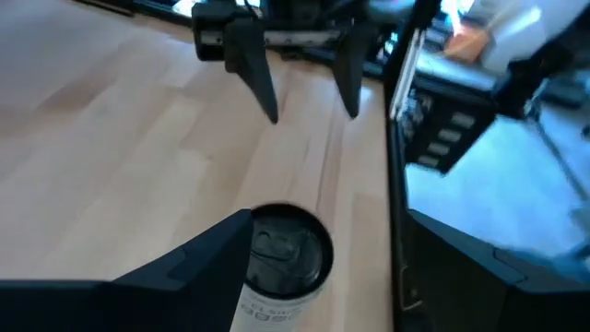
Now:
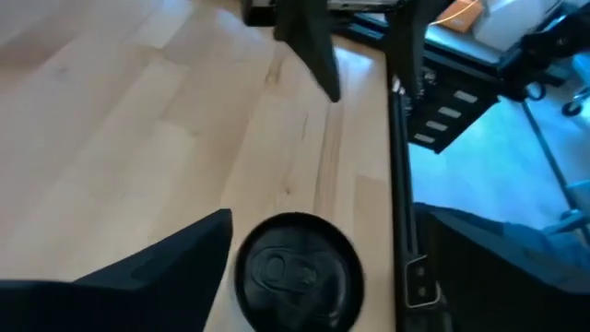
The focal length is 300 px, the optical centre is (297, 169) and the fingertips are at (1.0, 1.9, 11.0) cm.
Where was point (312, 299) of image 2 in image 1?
[290, 264]
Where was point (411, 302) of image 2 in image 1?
[405, 304]
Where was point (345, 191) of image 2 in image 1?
[344, 206]
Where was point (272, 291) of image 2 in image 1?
[259, 258]
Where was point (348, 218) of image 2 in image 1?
[346, 229]
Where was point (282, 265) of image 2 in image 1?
[268, 239]
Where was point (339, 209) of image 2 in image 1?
[339, 222]
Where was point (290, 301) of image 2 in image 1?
[273, 264]
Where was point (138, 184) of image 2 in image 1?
[160, 200]
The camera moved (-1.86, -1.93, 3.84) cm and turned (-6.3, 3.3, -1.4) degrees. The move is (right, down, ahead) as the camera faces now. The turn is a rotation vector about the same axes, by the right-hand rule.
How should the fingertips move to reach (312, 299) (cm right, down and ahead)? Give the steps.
In image 1: (290, 264)
Lens distortion: small
Without the rotation = (290, 264) rotated by (6.3, -3.3, 1.4) degrees = (271, 229)
Shift in y = 229 − 299 = -70 px
Pixels from centre = 229 − 169 = 60 px
Depth = (focal length × move down − pixels from centre × move ahead) / shift = (300 × (-1.93) − 60 × 3.84) / (-70) = (-579 − 230.4) / (-70) = -809.4 / (-70) = 11.6 cm
Right of the camera = (x − centre x) × depth / focal length = (312 − 297) × 11.6 / 300 = 0.6 cm
Down from the camera = (y − centre y) × depth / focal length = (299 − 169) × 11.6 / 300 = 5.0 cm
From the fingertips = (right, down, depth) − fingertips = (0.6, 5.0, 11.6) − (1.0, 1.9, 11.0) = (-0.4, 3.1, 0.6) cm
Would the fingertips close on that exact spot? no
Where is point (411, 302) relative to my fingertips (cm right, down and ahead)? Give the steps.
In image 1: (405, 304)
Lens distortion: small
Without the rotation = (405, 304) rotated by (6.3, -3.3, 1.4) degrees = (379, 266)
Shift in y = 266 − 302 = -36 px
Pixels from centre = 266 − 169 = 97 px
Depth = (focal length × move down − pixels from centre × move ahead) / shift = (300 × (-1.93) − 97 × 3.84) / (-36) = (-579 − 372.48) / (-36) = -951.48 / (-36) = 26.4 cm
Right of the camera = (x − centre x) × depth / focal length = (411 − 297) × 26.4 / 300 = 10.0 cm
Down from the camera = (y − centre y) × depth / focal length = (302 − 169) × 26.4 / 300 = 11.7 cm
From the fingertips = (right, down, depth) − fingertips = (10.0, 11.7, 26.4) − (1.0, 1.9, 11.0) = (9.0, 9.8, 15.4) cm
Would the fingertips close on that exact spot? no
